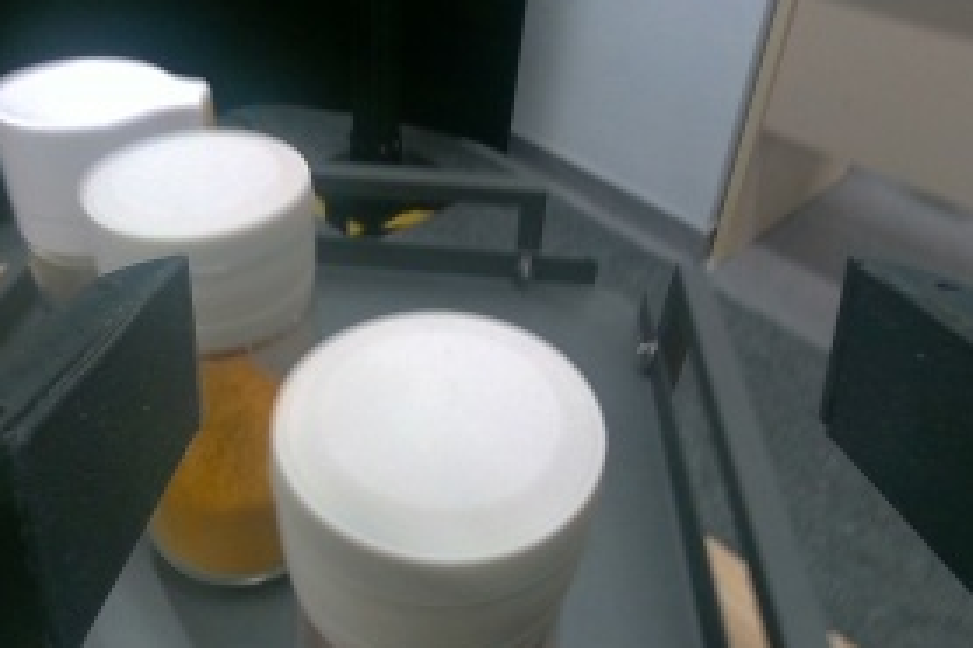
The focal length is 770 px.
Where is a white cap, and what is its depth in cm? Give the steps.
Pixel: (197, 197)
Edges: (92, 239), (313, 239)
Span in pixels = 313 − 92 = 221 px
True span ≈ 5.9 cm
Depth = focal length × true span / span in pixels = 770 × 5.9 / 221 = 20.6 cm
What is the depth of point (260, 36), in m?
1.697
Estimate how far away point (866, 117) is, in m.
1.351
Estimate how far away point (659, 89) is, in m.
1.603
